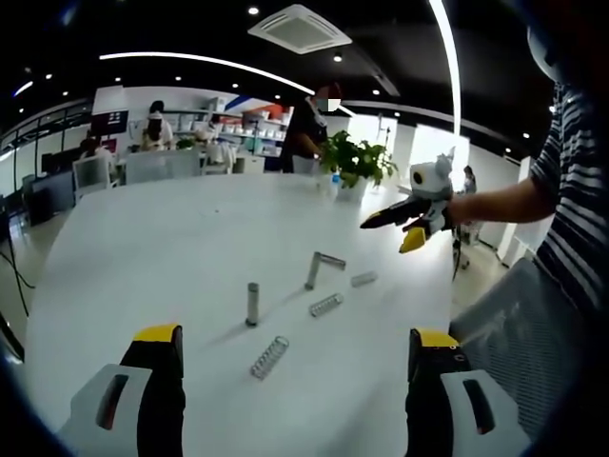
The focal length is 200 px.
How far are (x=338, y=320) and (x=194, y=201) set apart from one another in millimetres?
561

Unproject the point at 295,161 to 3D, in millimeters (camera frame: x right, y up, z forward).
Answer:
(-47, 583, 1498)

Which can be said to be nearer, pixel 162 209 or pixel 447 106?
pixel 162 209

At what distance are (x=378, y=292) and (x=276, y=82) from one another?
5830 mm

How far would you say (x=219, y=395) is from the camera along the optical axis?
12.4 cm

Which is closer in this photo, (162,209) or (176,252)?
(176,252)

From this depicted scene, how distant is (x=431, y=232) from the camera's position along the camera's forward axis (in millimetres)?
253

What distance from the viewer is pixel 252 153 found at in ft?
12.51

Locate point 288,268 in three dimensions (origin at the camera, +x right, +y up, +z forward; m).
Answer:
(-0.021, -0.053, 0.334)

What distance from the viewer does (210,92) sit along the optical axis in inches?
144.10

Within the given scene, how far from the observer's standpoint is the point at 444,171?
0.857 ft

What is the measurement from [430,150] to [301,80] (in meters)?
3.73

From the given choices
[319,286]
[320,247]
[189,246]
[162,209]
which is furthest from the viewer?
[162,209]

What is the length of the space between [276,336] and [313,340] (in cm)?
4.2

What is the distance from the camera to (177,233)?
0.37 m

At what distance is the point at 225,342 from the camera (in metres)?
0.18

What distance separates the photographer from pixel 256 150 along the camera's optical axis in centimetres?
396.9

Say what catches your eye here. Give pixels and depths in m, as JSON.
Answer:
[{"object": "potted plant", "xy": [356, 160], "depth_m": 0.860}]
